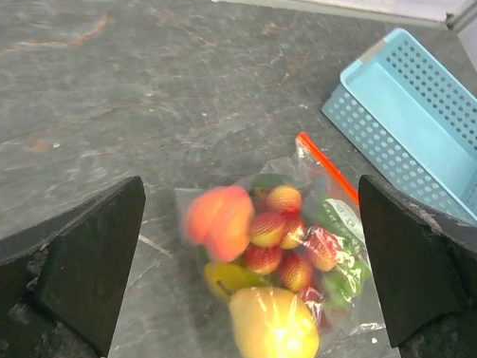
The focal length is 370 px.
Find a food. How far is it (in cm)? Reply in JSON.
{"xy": [275, 331], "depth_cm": 32.4}
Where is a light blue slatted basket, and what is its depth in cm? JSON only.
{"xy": [399, 107], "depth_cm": 66.4}
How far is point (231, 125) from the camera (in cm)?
53.0
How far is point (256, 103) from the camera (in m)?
0.562
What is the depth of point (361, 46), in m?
0.712
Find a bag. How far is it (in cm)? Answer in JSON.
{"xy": [278, 240], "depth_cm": 36.6}
